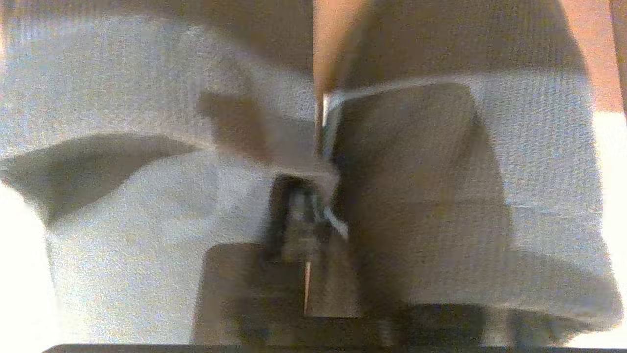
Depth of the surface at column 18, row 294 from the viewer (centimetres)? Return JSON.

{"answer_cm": 17.5}

